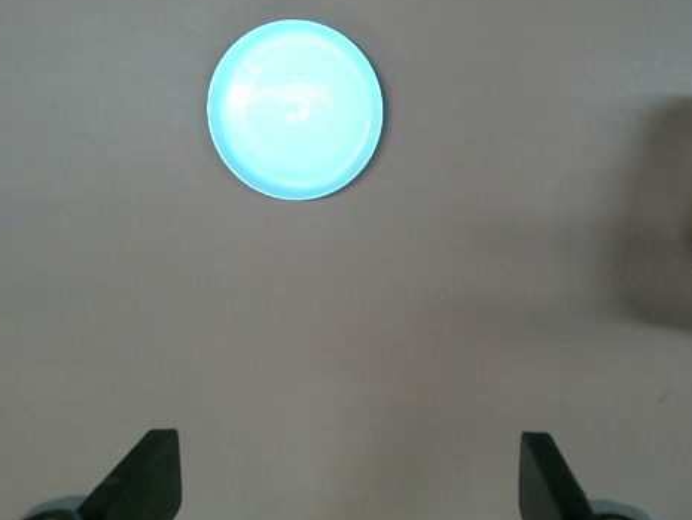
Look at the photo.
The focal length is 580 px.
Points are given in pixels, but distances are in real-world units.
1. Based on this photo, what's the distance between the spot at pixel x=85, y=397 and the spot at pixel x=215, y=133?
35.4 centimeters.
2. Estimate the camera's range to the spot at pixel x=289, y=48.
60.0 centimeters.
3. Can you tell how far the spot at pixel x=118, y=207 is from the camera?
65.9 centimeters.
